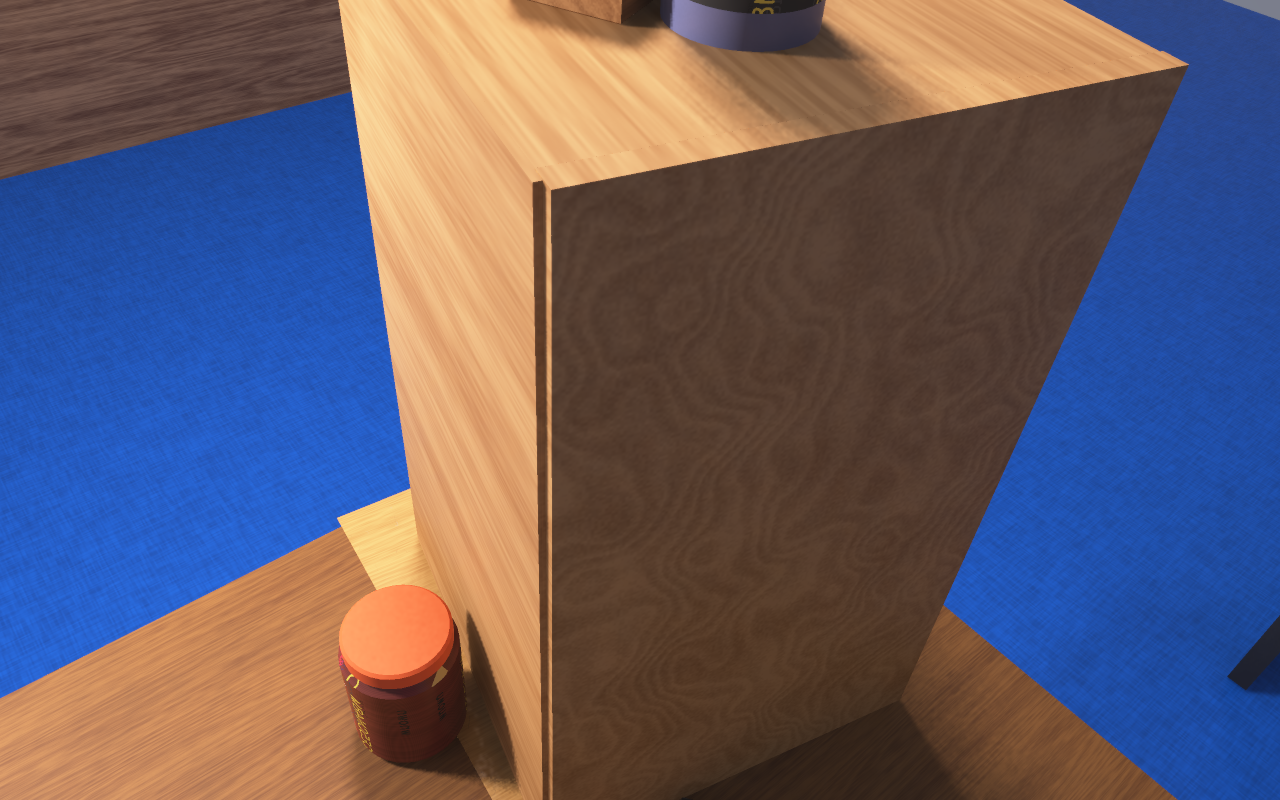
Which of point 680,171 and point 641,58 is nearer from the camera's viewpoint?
point 680,171

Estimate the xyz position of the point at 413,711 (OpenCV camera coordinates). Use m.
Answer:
(-0.145, 0.200, 0.634)

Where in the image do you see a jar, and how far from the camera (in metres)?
(403, 672), 0.612 metres

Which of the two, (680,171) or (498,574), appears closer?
(680,171)

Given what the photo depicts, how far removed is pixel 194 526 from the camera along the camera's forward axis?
190.5cm

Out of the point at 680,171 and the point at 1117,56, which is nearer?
the point at 680,171

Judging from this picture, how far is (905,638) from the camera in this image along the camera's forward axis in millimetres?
667

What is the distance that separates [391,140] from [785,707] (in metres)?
0.429

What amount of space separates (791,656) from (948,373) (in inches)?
8.68

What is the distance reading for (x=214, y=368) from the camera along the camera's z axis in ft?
7.328

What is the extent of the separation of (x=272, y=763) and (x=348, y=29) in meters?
0.480

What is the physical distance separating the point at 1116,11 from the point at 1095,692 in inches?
136.19

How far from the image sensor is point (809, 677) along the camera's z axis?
0.638 metres

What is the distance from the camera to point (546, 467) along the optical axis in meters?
0.397

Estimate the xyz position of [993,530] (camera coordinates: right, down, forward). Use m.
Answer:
(0.721, 0.266, 2.018)

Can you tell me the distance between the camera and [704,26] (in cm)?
38.6

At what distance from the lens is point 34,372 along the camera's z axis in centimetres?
218.9

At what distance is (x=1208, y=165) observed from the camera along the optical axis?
322.1 centimetres
